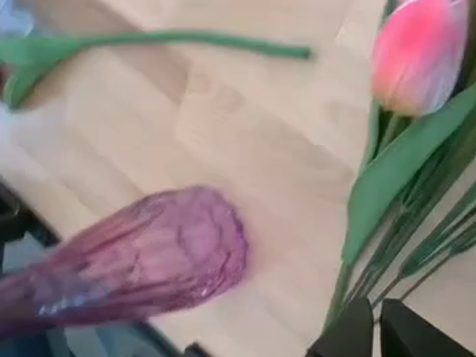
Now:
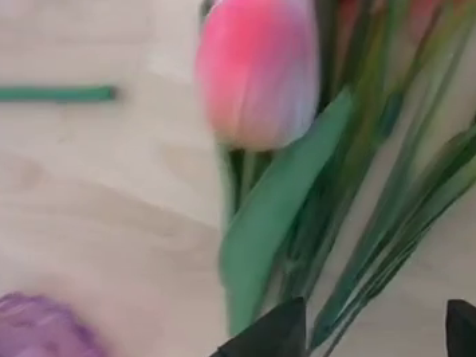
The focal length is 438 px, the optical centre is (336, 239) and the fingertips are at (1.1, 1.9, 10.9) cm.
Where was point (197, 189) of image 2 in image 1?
[349, 137]
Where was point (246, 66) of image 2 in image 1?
[409, 52]
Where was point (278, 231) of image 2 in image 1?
[400, 181]
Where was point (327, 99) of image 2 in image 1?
[463, 86]
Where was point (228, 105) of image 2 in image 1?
[389, 79]
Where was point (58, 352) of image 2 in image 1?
[221, 235]
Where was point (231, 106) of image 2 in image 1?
[390, 80]
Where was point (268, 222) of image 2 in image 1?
[394, 172]
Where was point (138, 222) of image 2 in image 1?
[299, 152]
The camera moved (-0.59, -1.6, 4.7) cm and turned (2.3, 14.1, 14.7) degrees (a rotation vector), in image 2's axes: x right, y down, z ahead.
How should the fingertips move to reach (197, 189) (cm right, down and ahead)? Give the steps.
Match in image 1: (349, 137)
Lens distortion: small
Corrected for the turn = (349, 137) rotated by (-2.3, -14.1, -14.7) degrees = (216, 167)
Parallax in y = 167 − 189 = -22 px
Pixels from centre = 167 − 239 = -72 px
Depth = (focal length × move down − pixels from centre × move ahead) ÷ parallax = (438 × (-1.6) − (-72) × 4.7) ÷ (-22) = (-700.8 − (-338.4)) ÷ (-22) = -362.4 ÷ (-22) = 16.5 cm
Right of the camera = (x − centre x) × depth ÷ focal length = (197 − 336) × 16.5 ÷ 438 = -5.2 cm
Down from the camera = (y − centre y) × depth ÷ focal length = (189 − 239) × 16.5 ÷ 438 = -1.9 cm
Offset = (right, down, depth) − fingertips = (-5.2, -1.9, 16.5) − (1.1, 1.9, 10.9) = (-6.3, -3.8, 5.6) cm
Between the fingers? no
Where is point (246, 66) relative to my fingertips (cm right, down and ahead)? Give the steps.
Match in image 1: (409, 52)
Lens distortion: small, but the point shifts too little to triangulate reliably
Depth by eye ≈ 9.4 cm
Right of the camera = (x − centre x) × depth ÷ focal length = (246 − 336) × 9.4 ÷ 438 = -1.9 cm
Down from the camera = (y − centre y) × depth ÷ focal length = (66 − 239) × 9.4 ÷ 438 = -3.7 cm
Offset = (right, down, depth) − fingertips = (-1.9, -3.7, 9.4) − (1.1, 1.9, 10.9) = (-3.0, -5.6, -1.5) cm
Between the fingers? no
